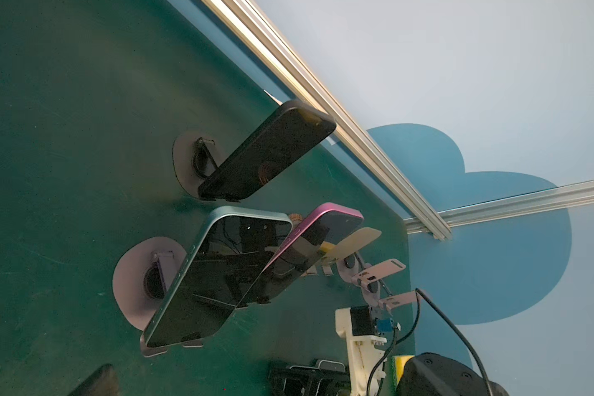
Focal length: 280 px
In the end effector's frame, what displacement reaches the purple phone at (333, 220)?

6.4 centimeters to the right, then 2.2 centimeters down, then 14.3 centimeters forward

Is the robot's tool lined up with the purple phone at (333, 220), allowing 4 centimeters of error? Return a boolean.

false

